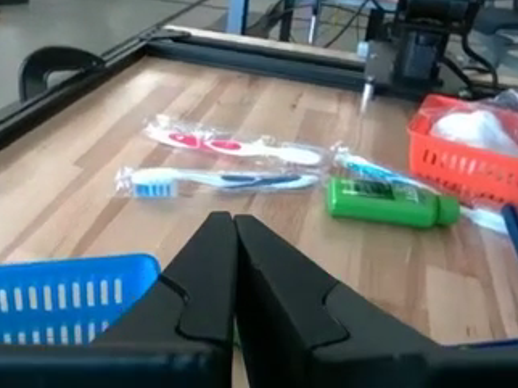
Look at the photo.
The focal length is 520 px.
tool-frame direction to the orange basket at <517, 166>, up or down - down
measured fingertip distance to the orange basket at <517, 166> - 39.5 centimetres
